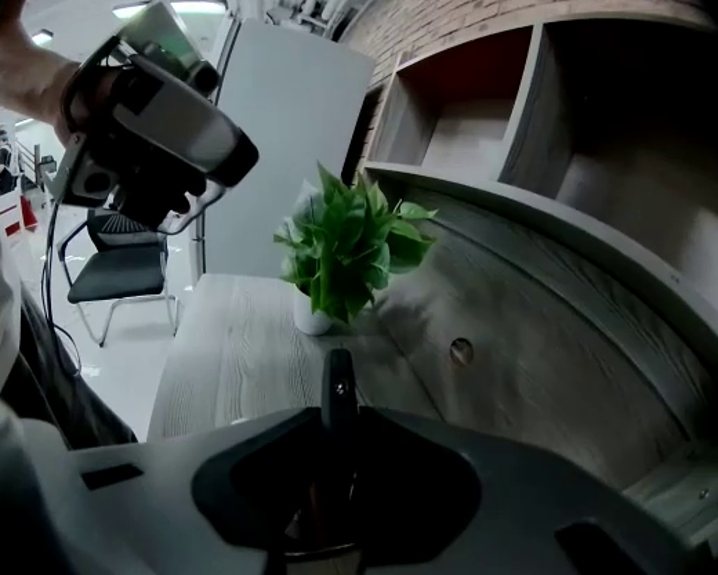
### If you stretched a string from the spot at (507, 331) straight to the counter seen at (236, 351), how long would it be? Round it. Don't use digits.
seventeen inches

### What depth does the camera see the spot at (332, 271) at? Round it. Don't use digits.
nine inches

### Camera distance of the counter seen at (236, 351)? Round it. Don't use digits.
twelve inches

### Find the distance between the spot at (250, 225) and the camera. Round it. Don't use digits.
thirty inches

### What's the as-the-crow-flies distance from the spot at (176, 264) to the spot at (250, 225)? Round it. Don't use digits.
sixty-two inches

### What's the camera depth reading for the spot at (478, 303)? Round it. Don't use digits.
thirteen inches

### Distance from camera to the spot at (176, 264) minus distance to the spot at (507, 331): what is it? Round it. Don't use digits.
fifty-two inches

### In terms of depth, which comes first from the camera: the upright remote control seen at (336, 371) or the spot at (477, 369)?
the upright remote control seen at (336, 371)

